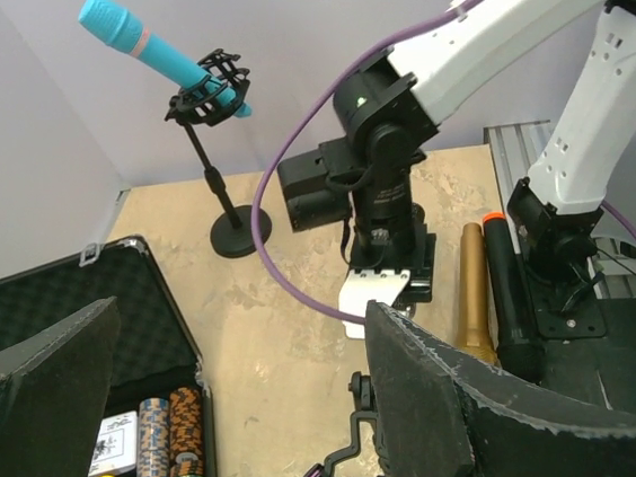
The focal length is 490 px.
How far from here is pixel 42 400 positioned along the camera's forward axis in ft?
0.299

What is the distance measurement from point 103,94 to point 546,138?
30.31 inches

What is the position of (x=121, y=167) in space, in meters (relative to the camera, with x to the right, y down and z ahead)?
(-0.423, -0.152, 0.999)

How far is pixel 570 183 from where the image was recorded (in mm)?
512

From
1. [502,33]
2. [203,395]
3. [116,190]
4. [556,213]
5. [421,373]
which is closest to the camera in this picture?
[421,373]

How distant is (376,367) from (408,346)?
0.031 metres

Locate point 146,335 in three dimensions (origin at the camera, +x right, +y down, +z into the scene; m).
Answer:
(-0.225, 0.127, 0.614)

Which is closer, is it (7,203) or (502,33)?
(502,33)

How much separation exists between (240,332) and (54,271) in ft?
0.891

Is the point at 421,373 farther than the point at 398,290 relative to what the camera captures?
No

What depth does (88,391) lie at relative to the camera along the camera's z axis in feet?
0.382

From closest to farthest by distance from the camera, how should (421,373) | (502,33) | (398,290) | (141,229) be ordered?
1. (421,373)
2. (502,33)
3. (398,290)
4. (141,229)

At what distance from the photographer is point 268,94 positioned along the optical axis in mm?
832

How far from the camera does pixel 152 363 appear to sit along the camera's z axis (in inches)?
24.97

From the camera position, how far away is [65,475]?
10.4 centimetres

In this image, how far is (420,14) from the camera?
0.707m

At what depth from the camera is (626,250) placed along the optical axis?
64.3 cm

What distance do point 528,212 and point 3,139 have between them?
0.767 m

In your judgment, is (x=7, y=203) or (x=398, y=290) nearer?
(x=398, y=290)

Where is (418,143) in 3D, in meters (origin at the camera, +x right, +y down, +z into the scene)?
(0.084, -0.080, 0.421)

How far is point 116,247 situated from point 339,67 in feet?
1.503

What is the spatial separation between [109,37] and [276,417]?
49.1 centimetres

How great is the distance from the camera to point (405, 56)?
0.407 metres
